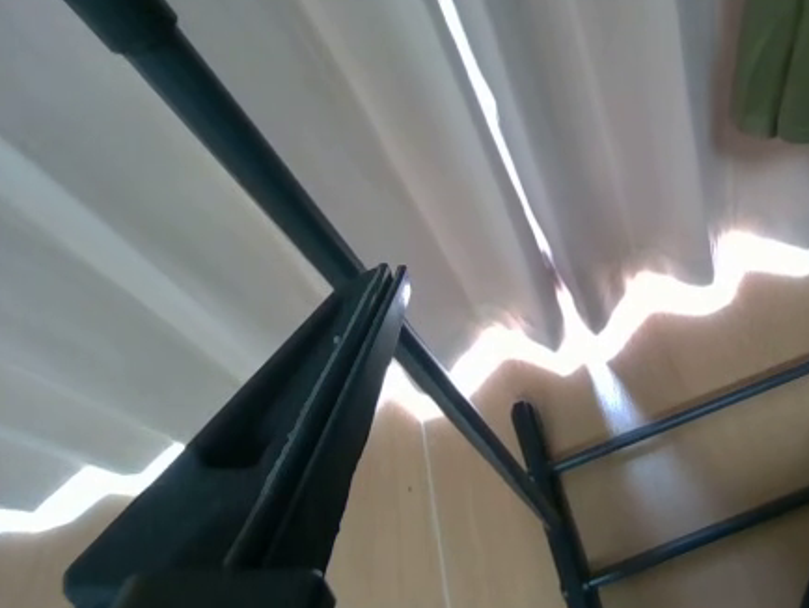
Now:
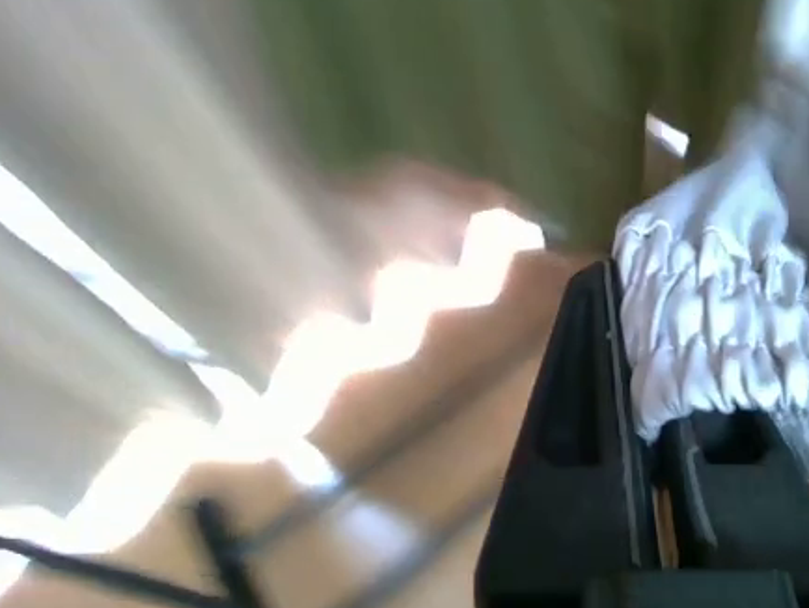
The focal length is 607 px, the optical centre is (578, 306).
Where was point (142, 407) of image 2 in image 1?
[503, 310]
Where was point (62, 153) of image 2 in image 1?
[544, 76]
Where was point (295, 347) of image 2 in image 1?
[630, 286]
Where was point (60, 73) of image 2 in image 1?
[572, 1]
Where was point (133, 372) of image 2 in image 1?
[508, 277]
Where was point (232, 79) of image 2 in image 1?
[702, 21]
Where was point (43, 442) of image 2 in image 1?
[431, 319]
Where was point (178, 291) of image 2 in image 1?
[570, 216]
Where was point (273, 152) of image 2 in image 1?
[702, 99]
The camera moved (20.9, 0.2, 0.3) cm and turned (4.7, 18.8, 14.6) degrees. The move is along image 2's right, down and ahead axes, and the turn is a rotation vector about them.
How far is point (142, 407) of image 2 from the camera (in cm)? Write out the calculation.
In image 1: (503, 310)
Lens distortion: small
With the camera's turn undone = (503, 310) rotated by (-4.7, -18.8, -14.6) degrees = (296, 411)
Parallax in x = 296 - 142 = 154 px
Pixels from centre = 296 - 578 = -282 px
Depth = (focal length * move right - pixels from centre * move ahead) / parallax = (607 * 20.9 - (-282) * 0.3) / 154 = (12686.3 - (-84.6)) / 154 = 12770.9 / 154 = 82.9 cm
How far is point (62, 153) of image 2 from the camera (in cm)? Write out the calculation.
In image 1: (544, 76)
Lens distortion: small
With the camera's turn undone = (544, 76) rotated by (-4.7, -18.8, -14.6) degrees = (282, 156)
Parallax in x = 282 - 62 = 220 px
Pixels from centre = 282 - 578 = -296 px
Depth = (focal length * move right - pixels from centre * move ahead) / parallax = (607 * 20.9 - (-296) * 0.3) / 220 = (12686.3 - (-88.8)) / 220 = 12775.1 / 220 = 58.1 cm
